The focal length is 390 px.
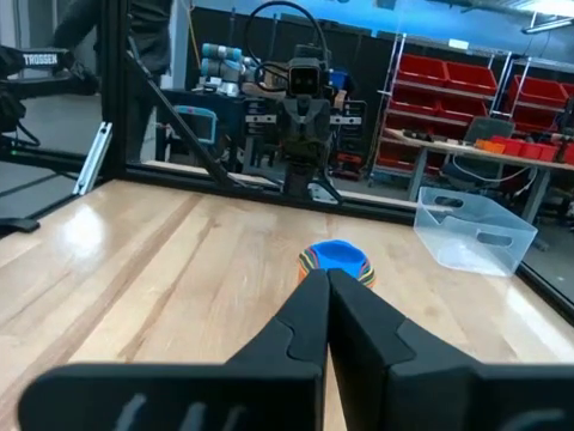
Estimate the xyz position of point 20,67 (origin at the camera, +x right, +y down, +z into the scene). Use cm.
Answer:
(-49.3, -27.3, 71.5)

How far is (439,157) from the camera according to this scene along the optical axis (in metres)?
3.53

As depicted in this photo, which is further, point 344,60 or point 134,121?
point 344,60

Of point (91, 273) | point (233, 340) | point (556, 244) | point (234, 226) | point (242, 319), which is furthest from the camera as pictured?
point (556, 244)

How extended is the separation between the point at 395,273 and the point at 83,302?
383mm

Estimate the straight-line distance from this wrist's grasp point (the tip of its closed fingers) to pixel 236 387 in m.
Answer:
0.07

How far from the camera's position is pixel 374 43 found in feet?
12.07

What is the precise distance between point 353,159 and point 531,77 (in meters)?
2.10

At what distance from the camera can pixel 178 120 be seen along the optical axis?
2.270ft

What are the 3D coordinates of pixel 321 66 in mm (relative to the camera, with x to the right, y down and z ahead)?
(49, -214, 561)

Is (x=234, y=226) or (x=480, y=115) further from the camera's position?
(x=480, y=115)

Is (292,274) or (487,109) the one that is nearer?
(292,274)

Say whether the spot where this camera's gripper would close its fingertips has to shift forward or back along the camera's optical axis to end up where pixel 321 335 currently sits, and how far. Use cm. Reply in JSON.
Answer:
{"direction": "back", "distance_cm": 4.1}

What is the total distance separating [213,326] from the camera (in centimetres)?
36.9

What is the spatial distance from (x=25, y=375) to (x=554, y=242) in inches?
153.40

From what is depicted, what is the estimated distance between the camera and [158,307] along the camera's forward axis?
384 millimetres

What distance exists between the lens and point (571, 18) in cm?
394.0

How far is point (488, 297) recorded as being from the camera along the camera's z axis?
0.51 meters

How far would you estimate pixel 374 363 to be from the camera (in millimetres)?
64

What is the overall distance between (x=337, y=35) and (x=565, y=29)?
2.40 metres

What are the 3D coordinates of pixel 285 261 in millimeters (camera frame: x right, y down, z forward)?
(-3, 62, 522)

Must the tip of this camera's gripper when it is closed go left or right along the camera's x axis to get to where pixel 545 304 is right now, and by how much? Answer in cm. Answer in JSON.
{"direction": "right", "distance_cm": 33.6}

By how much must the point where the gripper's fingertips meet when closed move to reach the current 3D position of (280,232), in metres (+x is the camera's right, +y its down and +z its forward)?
(-0.021, 0.008, 0.505)

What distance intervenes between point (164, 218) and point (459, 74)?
398.7cm

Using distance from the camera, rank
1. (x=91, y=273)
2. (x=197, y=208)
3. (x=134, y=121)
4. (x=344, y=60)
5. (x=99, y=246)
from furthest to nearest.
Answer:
(x=344, y=60) → (x=134, y=121) → (x=197, y=208) → (x=99, y=246) → (x=91, y=273)

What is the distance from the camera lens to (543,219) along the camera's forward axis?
3600 mm

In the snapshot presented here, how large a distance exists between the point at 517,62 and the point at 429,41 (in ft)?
2.98
